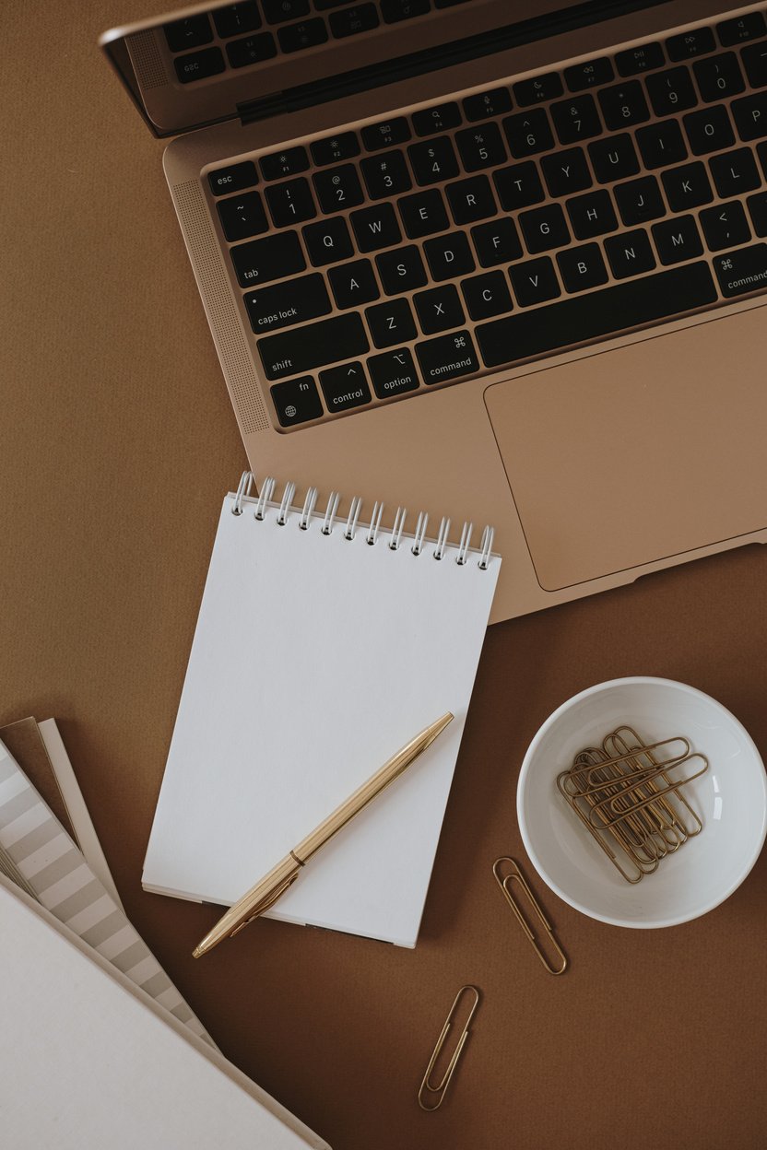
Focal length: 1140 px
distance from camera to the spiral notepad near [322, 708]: 439 mm
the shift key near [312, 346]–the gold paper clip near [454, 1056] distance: 276 mm
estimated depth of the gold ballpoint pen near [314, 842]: 430 mm
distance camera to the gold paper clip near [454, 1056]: 441 mm
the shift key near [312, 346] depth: 424 mm
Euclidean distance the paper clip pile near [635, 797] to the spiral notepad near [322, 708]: 125 mm
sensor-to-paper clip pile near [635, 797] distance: 439 mm
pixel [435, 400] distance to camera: 427 mm
